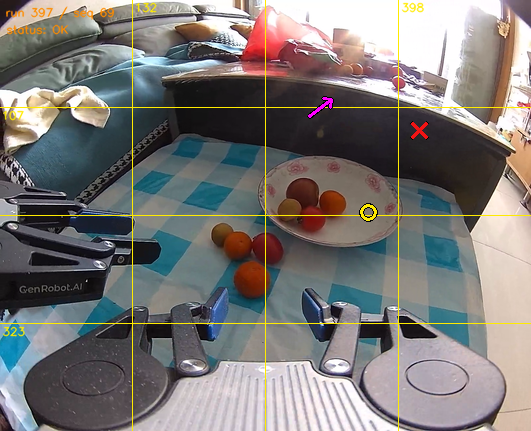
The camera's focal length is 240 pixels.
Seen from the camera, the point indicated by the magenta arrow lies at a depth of 31.4cm.
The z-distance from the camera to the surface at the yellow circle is 29.8cm.
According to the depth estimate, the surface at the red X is 28.8cm from the camera.
